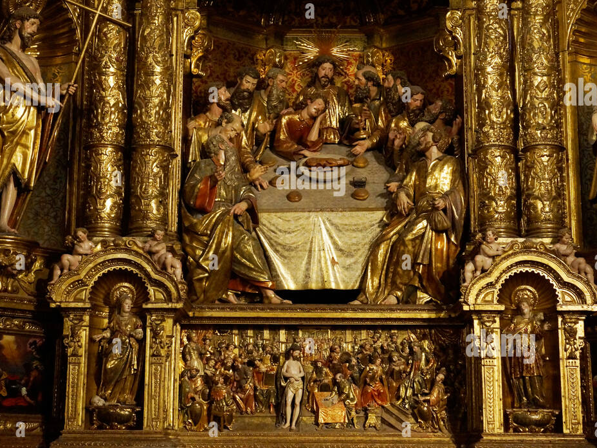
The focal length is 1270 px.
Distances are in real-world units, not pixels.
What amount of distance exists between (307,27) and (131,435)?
22.5 ft

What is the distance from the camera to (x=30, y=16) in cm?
1621

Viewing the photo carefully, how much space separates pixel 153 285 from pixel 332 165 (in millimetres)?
3399

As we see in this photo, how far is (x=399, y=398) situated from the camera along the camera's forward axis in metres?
15.2

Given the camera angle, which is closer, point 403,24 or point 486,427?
point 486,427

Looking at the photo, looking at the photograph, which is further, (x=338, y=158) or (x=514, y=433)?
(x=338, y=158)

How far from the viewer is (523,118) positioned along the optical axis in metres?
15.9

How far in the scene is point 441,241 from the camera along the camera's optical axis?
1583 centimetres

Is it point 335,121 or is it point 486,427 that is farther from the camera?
point 335,121

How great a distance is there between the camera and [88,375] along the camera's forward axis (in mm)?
14710

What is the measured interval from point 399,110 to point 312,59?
1654 mm

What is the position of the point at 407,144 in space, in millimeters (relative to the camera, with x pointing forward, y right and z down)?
(16835, 1448, -1055)

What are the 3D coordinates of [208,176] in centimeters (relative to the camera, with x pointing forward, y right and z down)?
(1621, -115, -61)

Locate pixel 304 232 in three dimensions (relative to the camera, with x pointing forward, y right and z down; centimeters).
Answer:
(1635, 8, 11)

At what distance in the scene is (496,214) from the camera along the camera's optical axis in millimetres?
15540

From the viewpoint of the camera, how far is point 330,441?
15.0m

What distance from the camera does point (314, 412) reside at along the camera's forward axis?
15.2 metres

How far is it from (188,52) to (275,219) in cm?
250

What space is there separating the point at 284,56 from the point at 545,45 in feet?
13.2

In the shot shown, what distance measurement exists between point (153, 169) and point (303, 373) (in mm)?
3125

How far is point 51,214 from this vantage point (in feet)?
53.9
